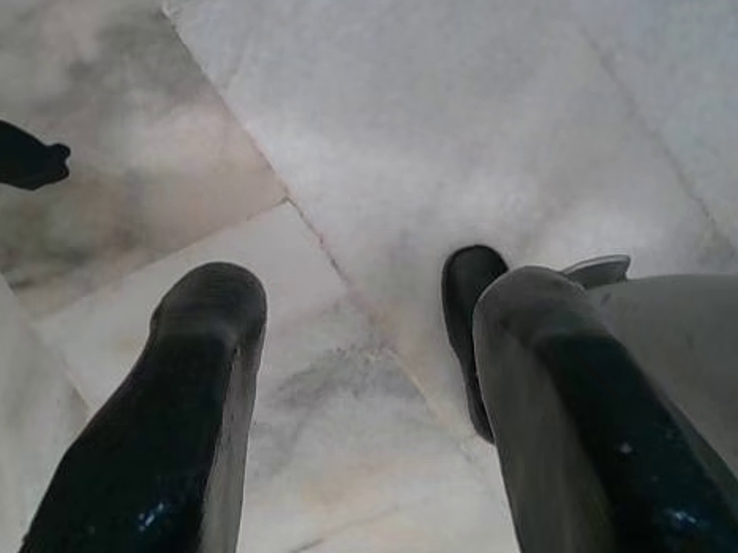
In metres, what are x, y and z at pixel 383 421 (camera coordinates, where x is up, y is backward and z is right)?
(-0.143, -0.627, 0.014)

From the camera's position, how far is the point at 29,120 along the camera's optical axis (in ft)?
2.059

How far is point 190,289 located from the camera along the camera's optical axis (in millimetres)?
91

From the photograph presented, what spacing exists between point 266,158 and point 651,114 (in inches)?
14.32

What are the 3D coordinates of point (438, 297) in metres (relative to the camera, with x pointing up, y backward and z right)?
(-0.021, -0.618, 0.067)

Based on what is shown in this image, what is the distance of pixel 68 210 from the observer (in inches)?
24.79

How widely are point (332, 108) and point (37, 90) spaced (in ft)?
1.009

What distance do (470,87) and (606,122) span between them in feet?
0.425

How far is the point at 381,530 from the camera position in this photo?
63.6 cm

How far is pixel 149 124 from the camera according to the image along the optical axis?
62.0cm

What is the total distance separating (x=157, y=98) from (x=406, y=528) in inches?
19.56

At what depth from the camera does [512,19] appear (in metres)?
0.599

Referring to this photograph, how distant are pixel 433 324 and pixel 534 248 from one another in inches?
4.71

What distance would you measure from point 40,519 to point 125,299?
618mm

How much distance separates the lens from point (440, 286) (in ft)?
2.024

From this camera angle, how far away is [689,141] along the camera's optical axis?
602mm

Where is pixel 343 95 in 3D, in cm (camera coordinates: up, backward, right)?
(17.4, -60.9, -2.4)

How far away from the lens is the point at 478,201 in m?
0.611
